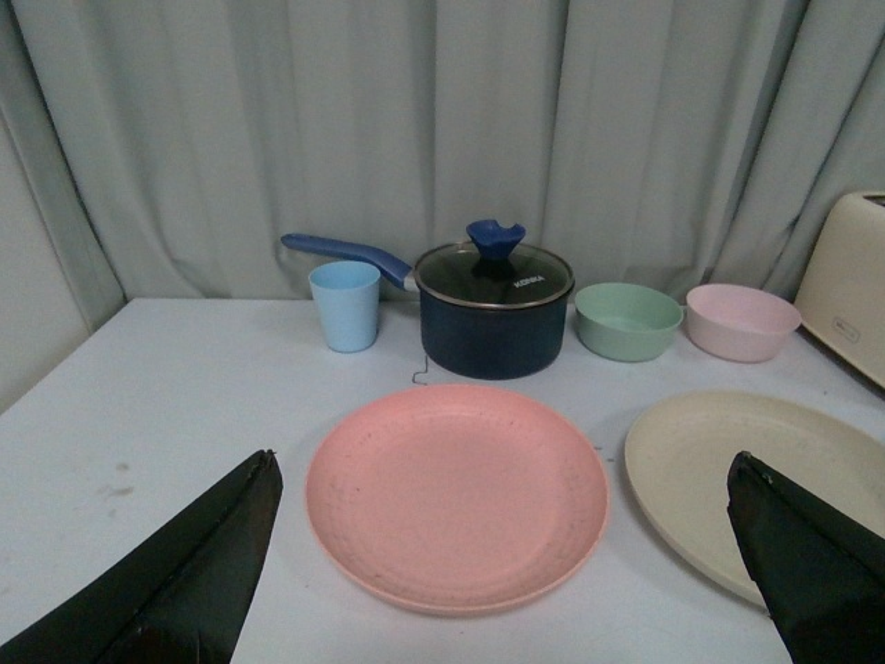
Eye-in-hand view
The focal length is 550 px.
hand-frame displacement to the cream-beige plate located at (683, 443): right by 19.9 centimeters, down by 24.3 centimeters, forward by 28.6 centimeters
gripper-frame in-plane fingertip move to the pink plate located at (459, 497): right by 0.5 centimeters, down by 25.7 centimeters
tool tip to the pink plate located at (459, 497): 35.1 centimeters
